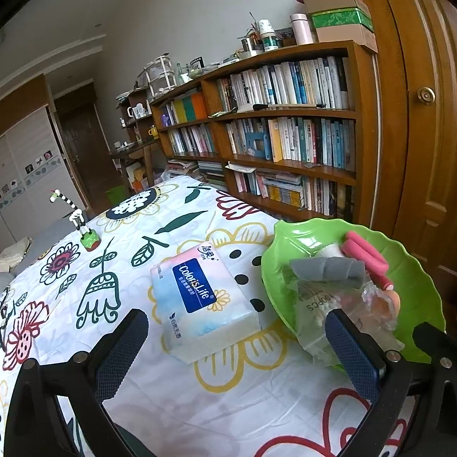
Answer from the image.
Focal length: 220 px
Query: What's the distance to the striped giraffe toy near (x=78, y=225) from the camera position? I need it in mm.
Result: 380
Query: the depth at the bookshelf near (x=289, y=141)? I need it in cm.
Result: 87.5
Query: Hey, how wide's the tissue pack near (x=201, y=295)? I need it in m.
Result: 0.085
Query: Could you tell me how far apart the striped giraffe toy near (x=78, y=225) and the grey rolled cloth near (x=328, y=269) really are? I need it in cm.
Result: 47.9
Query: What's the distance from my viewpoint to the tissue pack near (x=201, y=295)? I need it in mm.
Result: 209
